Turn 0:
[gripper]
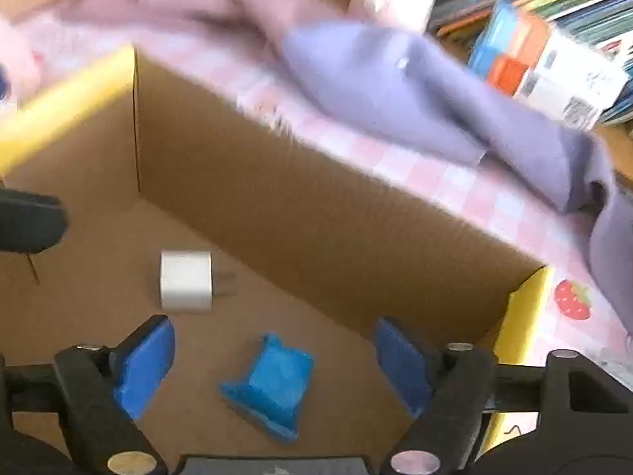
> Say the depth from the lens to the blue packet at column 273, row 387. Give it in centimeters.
22.9
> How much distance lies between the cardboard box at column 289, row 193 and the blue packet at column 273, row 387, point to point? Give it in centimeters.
9.7
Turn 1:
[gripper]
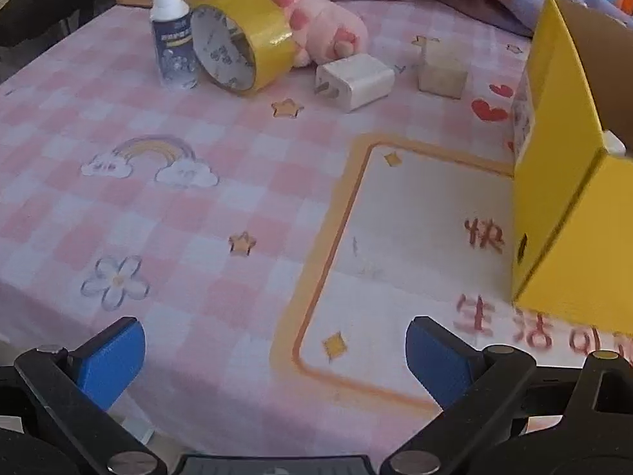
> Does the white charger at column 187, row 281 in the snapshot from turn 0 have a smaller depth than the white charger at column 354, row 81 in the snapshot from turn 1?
yes
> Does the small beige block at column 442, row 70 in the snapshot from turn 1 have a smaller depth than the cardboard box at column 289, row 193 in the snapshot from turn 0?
no
